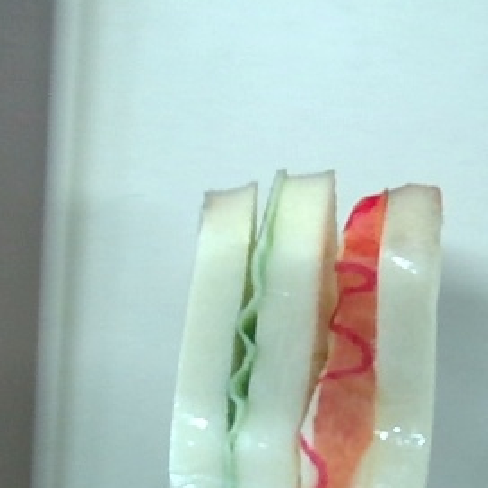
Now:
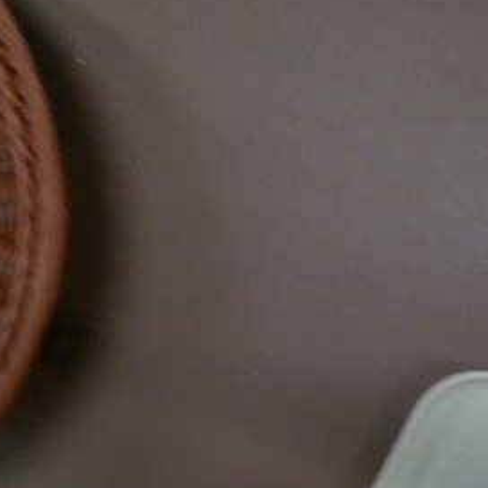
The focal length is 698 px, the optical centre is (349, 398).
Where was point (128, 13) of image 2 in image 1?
out of view
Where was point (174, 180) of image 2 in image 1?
out of view
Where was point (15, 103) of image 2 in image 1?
out of view
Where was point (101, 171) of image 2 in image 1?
out of view
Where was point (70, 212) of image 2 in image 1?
out of view
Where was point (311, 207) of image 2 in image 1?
out of view
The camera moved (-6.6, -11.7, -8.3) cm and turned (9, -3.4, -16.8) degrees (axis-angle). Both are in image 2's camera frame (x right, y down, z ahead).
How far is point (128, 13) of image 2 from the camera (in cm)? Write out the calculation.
Match in image 1: out of view, so can't triangulate
Depth ~ 33.2 cm
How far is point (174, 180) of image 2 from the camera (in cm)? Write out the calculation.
Match in image 1: out of view, so can't triangulate
Depth ~ 33.8 cm
